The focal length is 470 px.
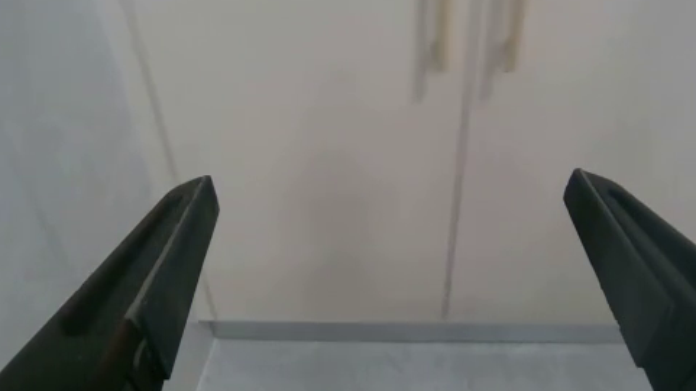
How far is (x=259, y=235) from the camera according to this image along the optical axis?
0.704 m

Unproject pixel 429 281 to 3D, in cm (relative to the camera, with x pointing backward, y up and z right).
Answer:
(-74.4, -13.8, 13.0)

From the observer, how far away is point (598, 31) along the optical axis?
20.76 inches

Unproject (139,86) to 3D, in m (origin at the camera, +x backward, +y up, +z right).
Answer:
(-0.592, 0.135, -0.258)

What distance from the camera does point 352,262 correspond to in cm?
72.9

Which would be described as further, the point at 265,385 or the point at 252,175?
the point at 265,385

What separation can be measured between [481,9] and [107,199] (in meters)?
0.486

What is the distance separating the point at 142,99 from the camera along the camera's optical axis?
23.65 inches

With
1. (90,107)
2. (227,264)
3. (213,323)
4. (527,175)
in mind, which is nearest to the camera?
(90,107)

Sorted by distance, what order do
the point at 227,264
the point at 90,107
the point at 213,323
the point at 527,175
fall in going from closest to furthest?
1. the point at 90,107
2. the point at 527,175
3. the point at 227,264
4. the point at 213,323

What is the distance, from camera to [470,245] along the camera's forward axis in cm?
70.1

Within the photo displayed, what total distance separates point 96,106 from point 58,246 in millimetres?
166

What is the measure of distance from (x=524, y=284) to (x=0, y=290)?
0.677 m

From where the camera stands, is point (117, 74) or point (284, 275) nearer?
point (117, 74)

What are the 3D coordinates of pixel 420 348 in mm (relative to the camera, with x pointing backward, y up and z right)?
(-874, -288, 137)

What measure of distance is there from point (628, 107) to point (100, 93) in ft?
2.086

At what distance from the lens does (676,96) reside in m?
0.563

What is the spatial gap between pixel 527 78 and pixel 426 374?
54.1 centimetres

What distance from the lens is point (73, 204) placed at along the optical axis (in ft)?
1.675

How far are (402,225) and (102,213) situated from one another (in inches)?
15.46

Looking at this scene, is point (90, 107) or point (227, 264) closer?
point (90, 107)

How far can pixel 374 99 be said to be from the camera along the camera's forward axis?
58.4 centimetres

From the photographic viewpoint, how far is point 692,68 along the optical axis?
544 millimetres
